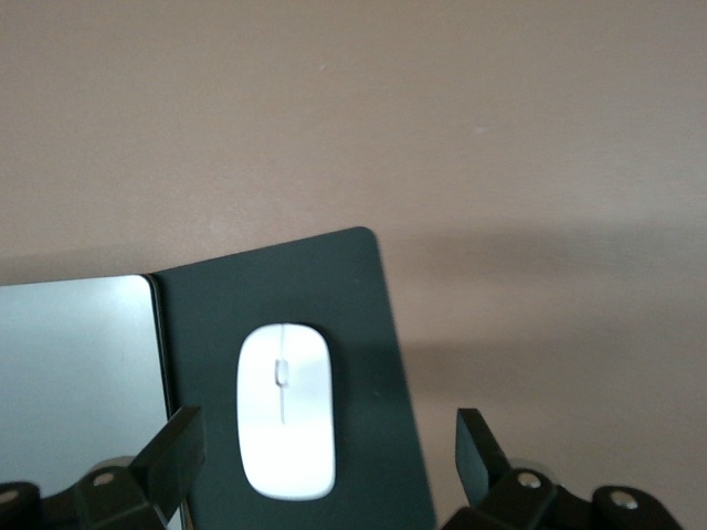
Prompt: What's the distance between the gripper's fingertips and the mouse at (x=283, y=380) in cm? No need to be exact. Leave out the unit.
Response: 10

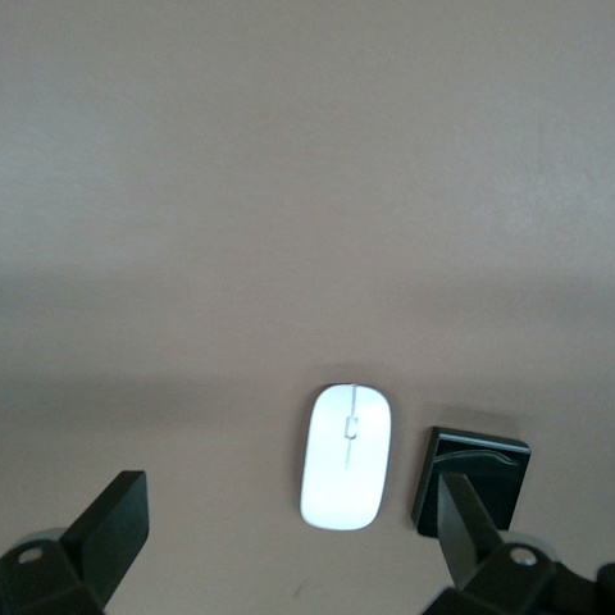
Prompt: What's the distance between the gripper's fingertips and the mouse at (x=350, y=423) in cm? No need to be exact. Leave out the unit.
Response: 18

